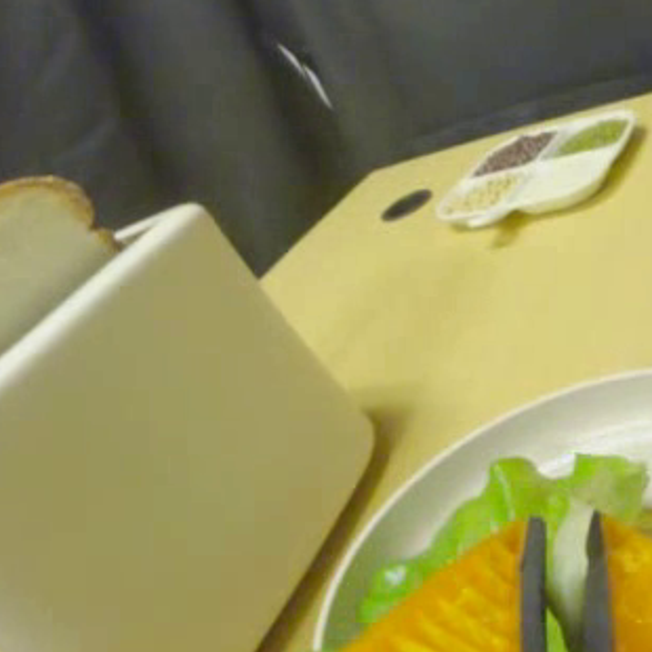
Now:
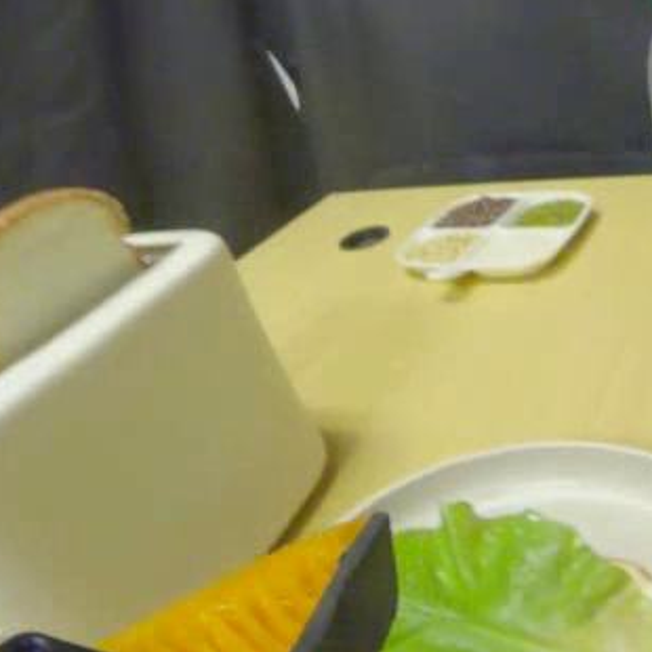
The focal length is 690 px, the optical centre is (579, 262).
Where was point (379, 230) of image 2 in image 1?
[421, 194]
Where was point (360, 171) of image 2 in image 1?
[397, 142]
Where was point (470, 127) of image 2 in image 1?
[500, 78]
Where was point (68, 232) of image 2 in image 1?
[23, 224]
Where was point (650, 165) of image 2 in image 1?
out of view
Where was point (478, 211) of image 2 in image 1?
[518, 151]
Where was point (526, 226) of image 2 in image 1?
[570, 153]
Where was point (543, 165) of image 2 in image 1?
[583, 97]
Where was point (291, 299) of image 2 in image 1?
[333, 281]
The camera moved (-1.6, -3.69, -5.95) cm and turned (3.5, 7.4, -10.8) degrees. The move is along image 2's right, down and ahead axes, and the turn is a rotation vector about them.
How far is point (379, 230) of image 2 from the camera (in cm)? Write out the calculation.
Same point in image 1: (421, 194)
Lens distortion: too large to triangulate
Depth by eye ~ 77.0 cm
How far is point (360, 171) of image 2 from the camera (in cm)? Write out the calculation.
Same point in image 1: (397, 142)
Lens distortion: too large to triangulate
Depth by eye ~ 100.5 cm
